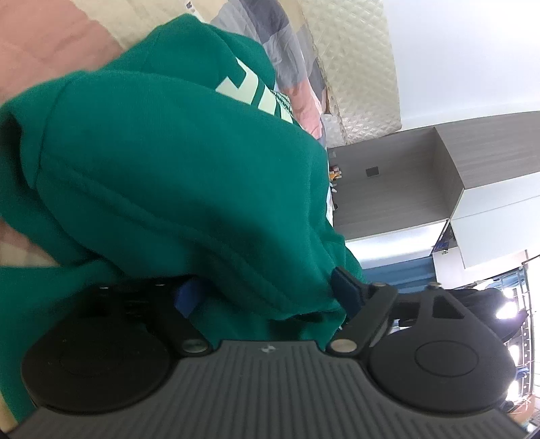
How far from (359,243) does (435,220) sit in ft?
1.707

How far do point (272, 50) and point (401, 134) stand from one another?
106.3 centimetres

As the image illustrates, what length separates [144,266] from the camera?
96 millimetres

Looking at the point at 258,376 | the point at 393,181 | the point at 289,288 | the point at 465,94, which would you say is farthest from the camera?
the point at 393,181

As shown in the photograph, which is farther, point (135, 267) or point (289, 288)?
point (289, 288)

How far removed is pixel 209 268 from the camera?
0.114 m

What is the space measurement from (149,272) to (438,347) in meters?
0.109

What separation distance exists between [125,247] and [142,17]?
246 millimetres

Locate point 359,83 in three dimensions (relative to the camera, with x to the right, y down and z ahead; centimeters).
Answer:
(42.6, -60.3, 103.2)

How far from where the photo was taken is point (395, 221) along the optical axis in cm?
144.7

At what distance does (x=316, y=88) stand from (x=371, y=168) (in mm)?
847

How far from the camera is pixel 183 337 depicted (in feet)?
0.209

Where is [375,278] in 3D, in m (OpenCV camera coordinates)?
(0.881, 0.552, 1.930)

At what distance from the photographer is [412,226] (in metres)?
1.385

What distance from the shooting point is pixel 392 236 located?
147.9cm

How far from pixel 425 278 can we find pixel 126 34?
2228 mm

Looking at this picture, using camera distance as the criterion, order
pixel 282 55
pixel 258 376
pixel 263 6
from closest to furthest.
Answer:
pixel 258 376 → pixel 263 6 → pixel 282 55

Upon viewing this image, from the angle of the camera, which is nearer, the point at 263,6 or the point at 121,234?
the point at 121,234

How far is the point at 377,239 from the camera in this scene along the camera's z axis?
59.55 inches

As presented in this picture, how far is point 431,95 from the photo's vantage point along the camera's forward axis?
1.109 m

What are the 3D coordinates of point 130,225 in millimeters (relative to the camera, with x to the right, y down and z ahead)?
(-56, 5, 92)

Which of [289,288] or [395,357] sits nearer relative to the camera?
[395,357]

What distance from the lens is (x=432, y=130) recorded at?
1.249 m
